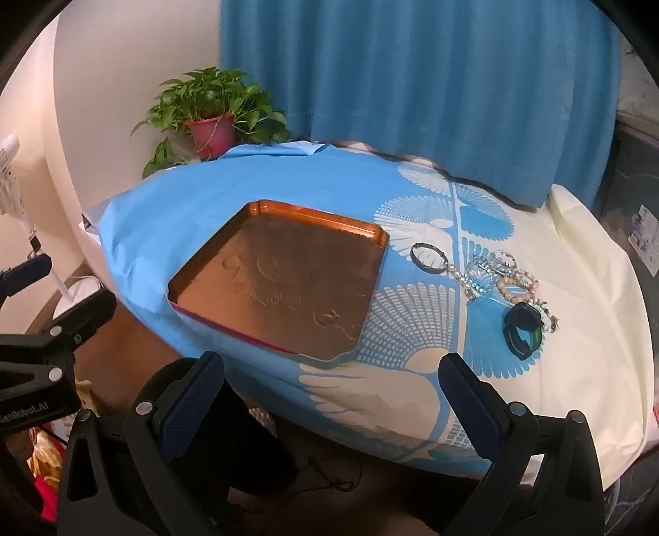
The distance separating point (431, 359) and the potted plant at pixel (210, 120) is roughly 73.5 cm.
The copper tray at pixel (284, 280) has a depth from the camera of 32.1 cm.
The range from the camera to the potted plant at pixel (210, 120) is 53.6 cm.
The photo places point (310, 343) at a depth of 25.9 cm.
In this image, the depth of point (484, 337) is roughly 26.7 cm.
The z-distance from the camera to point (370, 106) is 62.5 cm.
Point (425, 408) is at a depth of 21.0 cm.
